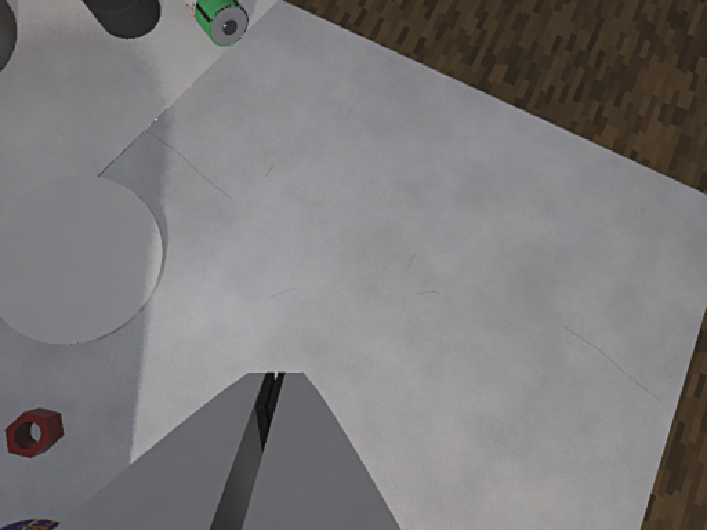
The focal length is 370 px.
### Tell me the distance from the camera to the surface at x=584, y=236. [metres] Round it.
Approx. 0.22 m

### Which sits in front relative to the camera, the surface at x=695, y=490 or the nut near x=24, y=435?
The nut near x=24, y=435

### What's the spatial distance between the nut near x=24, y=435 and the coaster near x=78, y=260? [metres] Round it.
Approx. 0.09 m

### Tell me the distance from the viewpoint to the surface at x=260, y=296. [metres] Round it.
Approx. 0.21 m

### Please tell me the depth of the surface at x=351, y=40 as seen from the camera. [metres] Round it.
Approx. 0.23 m

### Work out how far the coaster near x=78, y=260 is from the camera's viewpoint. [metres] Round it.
Approx. 0.20 m

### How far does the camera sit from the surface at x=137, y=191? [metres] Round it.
Approx. 0.21 m

